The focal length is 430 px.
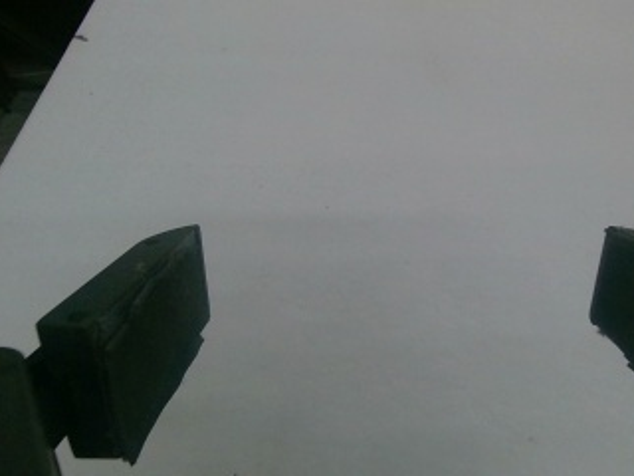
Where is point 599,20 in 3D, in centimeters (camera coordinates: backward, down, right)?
(-32.2, -17.3, 22.5)

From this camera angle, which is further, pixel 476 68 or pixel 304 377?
pixel 476 68

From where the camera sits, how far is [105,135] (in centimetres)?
20.6

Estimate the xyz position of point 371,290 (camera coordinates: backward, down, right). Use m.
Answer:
(-0.161, 0.020, 0.021)

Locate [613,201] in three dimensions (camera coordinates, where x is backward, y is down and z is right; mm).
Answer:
(-199, -18, 146)

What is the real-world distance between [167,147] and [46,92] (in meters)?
0.074

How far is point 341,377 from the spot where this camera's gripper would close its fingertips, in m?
0.048

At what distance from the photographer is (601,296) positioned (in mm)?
92

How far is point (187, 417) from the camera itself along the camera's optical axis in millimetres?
130

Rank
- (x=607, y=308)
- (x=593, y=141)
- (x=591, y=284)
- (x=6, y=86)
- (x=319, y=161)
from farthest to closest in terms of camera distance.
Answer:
(x=6, y=86), (x=593, y=141), (x=319, y=161), (x=591, y=284), (x=607, y=308)

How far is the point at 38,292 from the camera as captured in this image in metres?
0.154

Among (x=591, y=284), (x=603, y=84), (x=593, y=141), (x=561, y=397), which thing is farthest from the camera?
(x=603, y=84)

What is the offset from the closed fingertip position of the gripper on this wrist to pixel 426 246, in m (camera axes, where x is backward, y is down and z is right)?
(-0.063, -0.004, 0.026)

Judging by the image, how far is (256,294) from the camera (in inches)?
6.20

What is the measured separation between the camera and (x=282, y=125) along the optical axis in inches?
8.60

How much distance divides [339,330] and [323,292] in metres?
0.016

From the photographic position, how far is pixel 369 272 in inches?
6.54

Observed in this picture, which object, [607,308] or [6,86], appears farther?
[6,86]

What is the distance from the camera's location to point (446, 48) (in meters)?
0.276

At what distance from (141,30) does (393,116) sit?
16.0 centimetres

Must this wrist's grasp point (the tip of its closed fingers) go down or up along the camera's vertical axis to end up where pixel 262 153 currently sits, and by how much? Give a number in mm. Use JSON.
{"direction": "up", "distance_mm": 47}

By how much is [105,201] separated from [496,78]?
0.228 meters

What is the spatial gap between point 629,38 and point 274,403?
369 millimetres

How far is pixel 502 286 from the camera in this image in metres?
0.165

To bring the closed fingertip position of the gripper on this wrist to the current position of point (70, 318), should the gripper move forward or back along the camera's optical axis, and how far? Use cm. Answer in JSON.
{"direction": "back", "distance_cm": 4.9}

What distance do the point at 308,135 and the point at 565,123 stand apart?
0.491 feet
